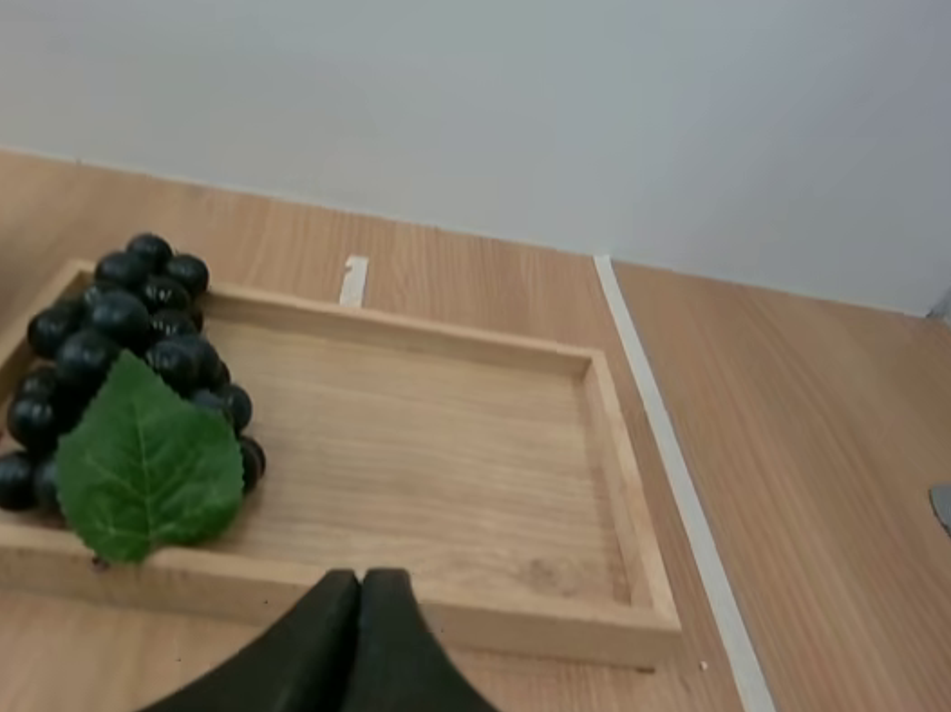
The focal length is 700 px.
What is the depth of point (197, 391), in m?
0.239
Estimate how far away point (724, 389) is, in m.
0.393
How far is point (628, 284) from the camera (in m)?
0.464
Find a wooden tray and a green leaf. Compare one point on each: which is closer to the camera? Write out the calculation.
Wooden tray: at (460, 456), depth ~ 29.8 cm
Green leaf: at (149, 463), depth ~ 21.1 cm
Compare the depths: 21.1 < 29.8
Answer: green leaf
